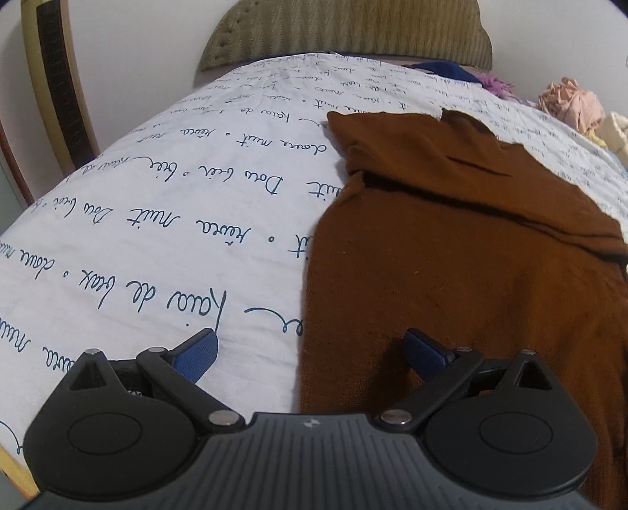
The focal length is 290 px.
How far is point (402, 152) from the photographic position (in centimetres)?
29.6

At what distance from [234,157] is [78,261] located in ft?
0.56

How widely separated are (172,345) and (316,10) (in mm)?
1191

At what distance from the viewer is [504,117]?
49.1 cm

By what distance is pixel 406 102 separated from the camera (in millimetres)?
428

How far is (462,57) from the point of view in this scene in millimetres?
1379

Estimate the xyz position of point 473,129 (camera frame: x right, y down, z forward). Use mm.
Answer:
(245, -196, 360)

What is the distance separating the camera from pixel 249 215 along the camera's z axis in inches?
8.60

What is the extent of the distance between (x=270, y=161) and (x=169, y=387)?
0.24 m

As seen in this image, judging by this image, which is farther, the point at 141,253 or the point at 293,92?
the point at 293,92

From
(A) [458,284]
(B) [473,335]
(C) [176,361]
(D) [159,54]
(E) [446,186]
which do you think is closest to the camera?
(C) [176,361]

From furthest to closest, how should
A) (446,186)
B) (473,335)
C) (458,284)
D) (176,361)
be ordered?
(446,186)
(458,284)
(473,335)
(176,361)

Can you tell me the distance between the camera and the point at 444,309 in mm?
167

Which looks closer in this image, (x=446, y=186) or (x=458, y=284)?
(x=458, y=284)

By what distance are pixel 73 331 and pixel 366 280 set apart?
19.1cm

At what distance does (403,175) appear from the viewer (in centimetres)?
24.1

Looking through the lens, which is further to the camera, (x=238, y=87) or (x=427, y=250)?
(x=238, y=87)

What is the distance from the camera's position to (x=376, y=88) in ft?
1.49

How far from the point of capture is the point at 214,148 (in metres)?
0.27

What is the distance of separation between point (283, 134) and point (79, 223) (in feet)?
0.75

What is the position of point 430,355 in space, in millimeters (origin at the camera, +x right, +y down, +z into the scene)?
(47, 37, 105)

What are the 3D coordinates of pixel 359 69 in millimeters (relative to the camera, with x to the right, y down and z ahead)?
(110, -432, 556)

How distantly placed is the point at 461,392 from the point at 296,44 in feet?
3.85
